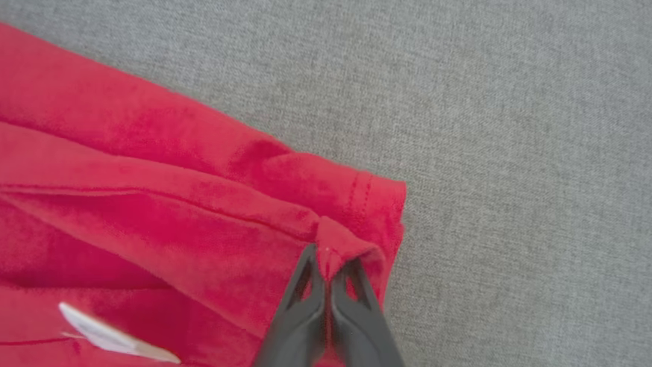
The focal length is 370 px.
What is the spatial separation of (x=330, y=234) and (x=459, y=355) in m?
0.076

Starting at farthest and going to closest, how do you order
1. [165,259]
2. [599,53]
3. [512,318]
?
[599,53], [512,318], [165,259]

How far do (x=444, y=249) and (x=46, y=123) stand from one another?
0.144 metres

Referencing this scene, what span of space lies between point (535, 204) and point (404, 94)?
0.068m

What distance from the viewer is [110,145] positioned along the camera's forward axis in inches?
4.80

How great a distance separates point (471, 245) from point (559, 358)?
5.7 cm

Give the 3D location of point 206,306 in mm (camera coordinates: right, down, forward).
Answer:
(-39, 40, 116)

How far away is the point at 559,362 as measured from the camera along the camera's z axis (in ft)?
0.435

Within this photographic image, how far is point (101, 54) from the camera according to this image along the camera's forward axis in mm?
137

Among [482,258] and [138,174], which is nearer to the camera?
[138,174]

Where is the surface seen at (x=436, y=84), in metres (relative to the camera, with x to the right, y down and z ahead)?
(0.044, -0.039, 0.148)

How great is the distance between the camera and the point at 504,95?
150 mm

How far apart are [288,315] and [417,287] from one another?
0.075m

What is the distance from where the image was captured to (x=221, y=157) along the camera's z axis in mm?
123

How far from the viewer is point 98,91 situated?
0.125 m

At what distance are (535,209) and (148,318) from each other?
0.146 meters

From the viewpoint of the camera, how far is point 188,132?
0.124 m

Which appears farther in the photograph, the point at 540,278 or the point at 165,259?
the point at 540,278

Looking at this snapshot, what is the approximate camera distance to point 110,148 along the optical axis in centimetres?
12.2

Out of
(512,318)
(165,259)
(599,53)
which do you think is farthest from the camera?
(599,53)

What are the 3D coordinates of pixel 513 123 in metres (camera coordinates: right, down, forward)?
(0.077, -0.024, 0.148)

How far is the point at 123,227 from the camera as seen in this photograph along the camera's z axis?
0.113 m

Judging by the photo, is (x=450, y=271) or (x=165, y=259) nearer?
(x=165, y=259)
